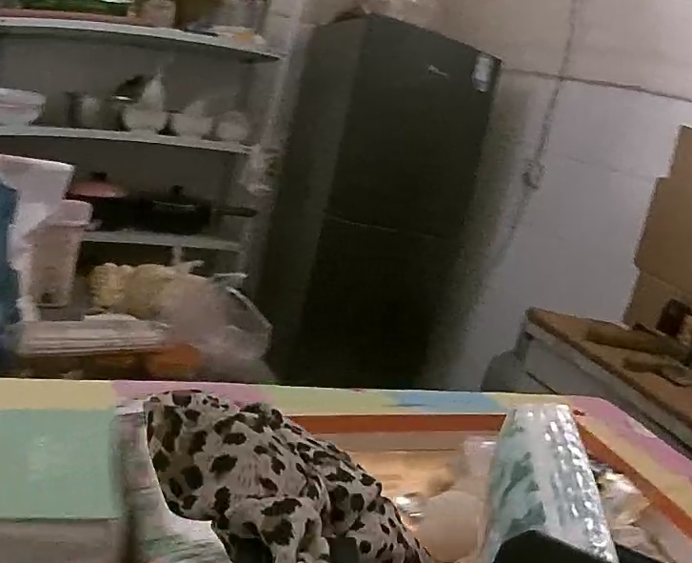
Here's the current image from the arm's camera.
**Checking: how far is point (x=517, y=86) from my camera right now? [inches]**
Approx. 85.6 inches

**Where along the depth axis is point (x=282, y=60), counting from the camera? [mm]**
Approx. 1854 millimetres

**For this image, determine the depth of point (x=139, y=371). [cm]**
Approx. 94.7 centimetres

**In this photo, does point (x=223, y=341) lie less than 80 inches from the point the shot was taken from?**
Yes

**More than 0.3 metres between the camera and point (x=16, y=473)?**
No

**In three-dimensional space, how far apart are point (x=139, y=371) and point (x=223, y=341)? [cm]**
Approx. 17.5 centimetres

